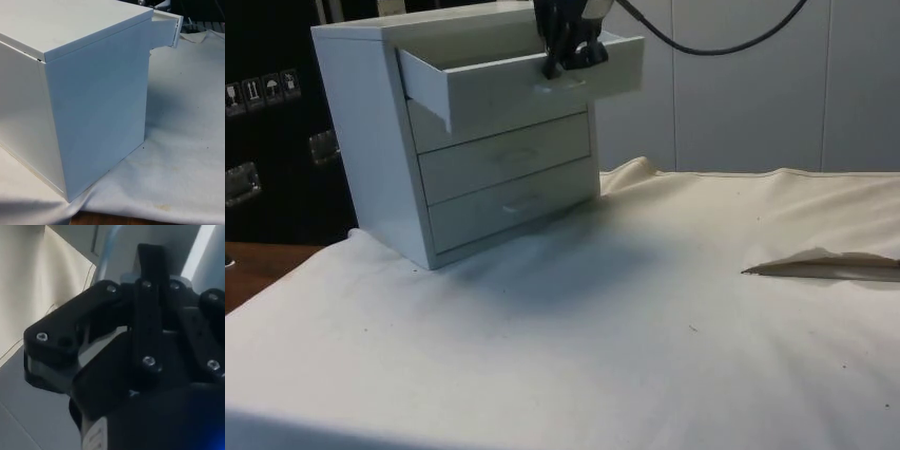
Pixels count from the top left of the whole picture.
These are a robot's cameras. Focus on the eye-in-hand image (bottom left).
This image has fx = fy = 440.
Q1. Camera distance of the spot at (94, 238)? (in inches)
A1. 21.1 in.

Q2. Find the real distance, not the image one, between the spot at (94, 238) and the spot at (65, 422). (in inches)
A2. 35.5 in.

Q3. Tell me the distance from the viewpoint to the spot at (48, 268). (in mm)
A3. 656 mm.

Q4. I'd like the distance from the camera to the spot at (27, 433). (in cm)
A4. 136.2 cm.

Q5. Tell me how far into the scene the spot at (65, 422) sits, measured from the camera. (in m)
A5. 1.345 m.

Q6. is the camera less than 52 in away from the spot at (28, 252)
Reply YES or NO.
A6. YES.

